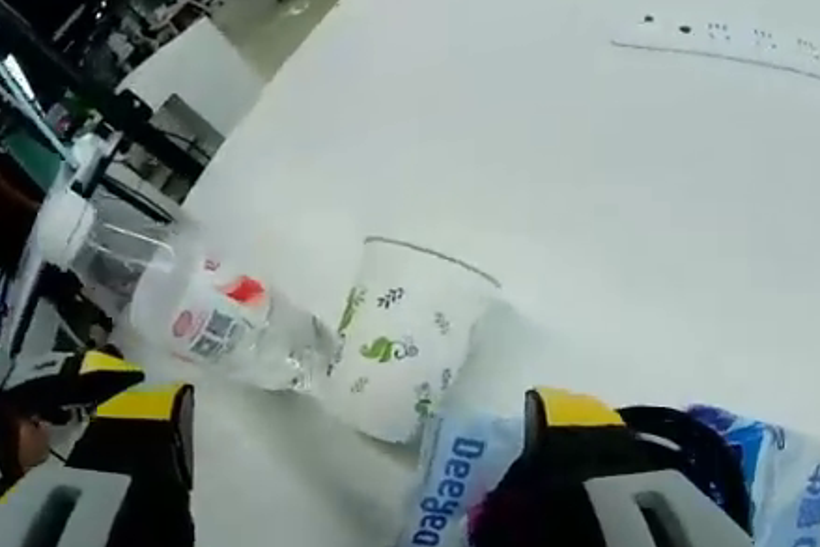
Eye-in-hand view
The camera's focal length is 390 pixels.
Operator: If I'm looking through this camera, how far away is the power strip at (628, 34)? Roughly is fine.
Robot: 0.22 metres.
Operator: If I'm looking through this camera, how far away is the bottle at (189, 301)? Roughly is fine.
Robot: 0.16 metres.
Operator: If I'm looking through this camera, how far away is the paper cup at (417, 301)? Roughly is fine.
Robot: 0.15 metres.
Operator: Judging from the image, how far is the bottle at (189, 301) from the power strip at (628, 34)? Roughly is fine.
Robot: 0.34 metres.
